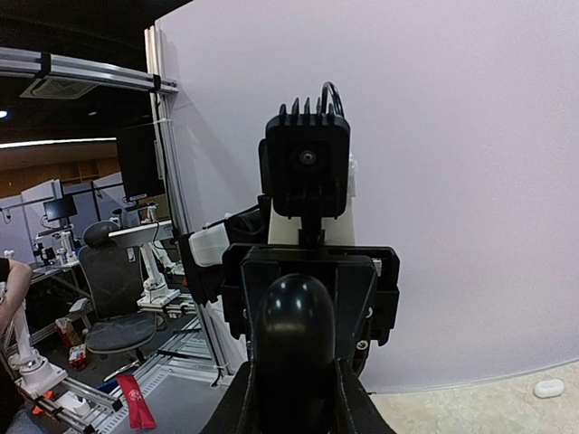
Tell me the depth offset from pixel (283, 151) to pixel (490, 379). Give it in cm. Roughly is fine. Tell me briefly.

by 42 cm

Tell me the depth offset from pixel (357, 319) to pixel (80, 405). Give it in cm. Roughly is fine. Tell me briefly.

by 44 cm

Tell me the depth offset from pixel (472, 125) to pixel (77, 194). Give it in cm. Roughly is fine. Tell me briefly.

by 275 cm

